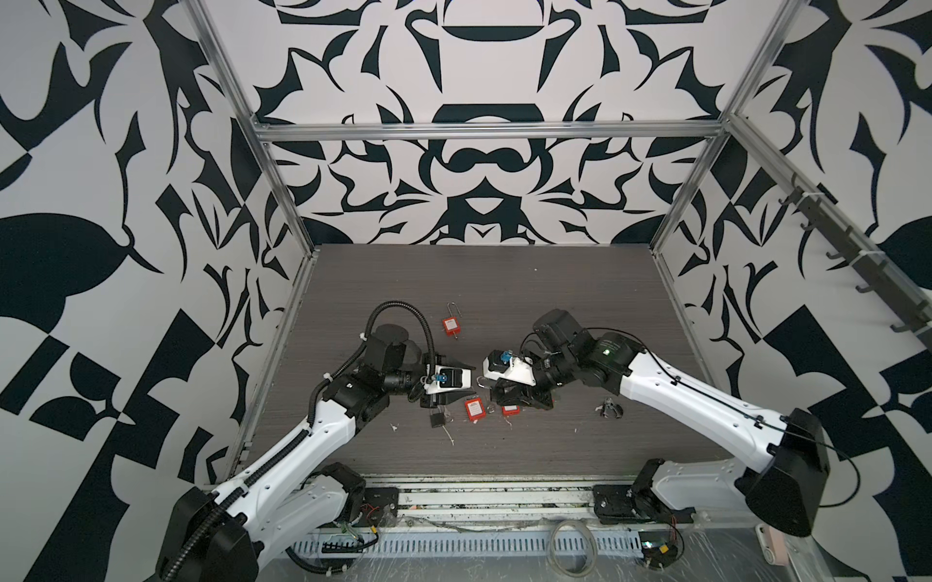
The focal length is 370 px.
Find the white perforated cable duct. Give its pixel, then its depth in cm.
(576, 542), 72.0 cm
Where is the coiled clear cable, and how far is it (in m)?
(550, 543), 0.706 m
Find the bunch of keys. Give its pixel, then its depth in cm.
(608, 405), 88.5 cm
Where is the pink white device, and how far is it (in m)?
(773, 541), 0.688 m
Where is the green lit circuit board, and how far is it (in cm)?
(658, 547), 71.7 cm
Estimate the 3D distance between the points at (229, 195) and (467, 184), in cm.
62.8
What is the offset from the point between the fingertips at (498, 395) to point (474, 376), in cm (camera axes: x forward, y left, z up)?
-10.3, 5.0, 6.4
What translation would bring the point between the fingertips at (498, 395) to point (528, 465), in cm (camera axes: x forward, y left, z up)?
8.4, -7.3, -18.0
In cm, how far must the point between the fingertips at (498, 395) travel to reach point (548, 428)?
22.0
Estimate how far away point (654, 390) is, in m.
0.50
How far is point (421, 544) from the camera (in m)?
0.71
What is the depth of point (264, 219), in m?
1.04
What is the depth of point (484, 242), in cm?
128.2
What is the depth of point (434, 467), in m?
0.81
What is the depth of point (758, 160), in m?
0.82
